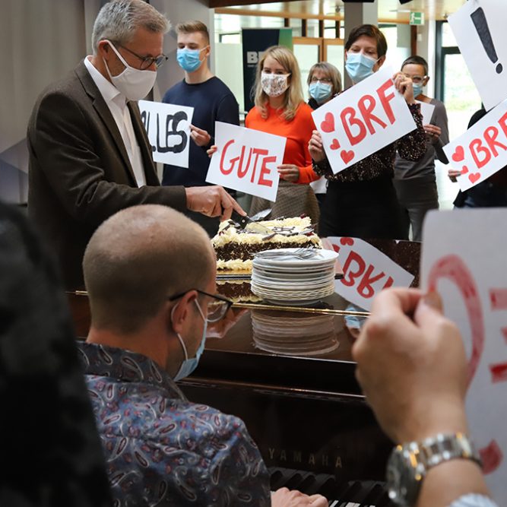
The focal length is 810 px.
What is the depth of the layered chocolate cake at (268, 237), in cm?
284.6
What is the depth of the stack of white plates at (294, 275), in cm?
244.5
